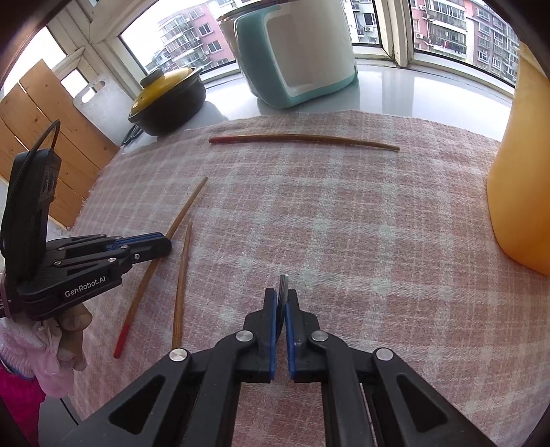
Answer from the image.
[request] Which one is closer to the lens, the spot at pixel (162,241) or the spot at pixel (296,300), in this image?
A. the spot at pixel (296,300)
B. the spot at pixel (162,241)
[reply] A. the spot at pixel (296,300)
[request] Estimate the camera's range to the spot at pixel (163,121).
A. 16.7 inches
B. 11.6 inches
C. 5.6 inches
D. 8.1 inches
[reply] B. 11.6 inches
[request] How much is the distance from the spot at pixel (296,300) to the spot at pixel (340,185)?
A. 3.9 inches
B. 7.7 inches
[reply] A. 3.9 inches
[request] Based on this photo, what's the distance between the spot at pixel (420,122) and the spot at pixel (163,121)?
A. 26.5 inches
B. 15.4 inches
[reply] B. 15.4 inches
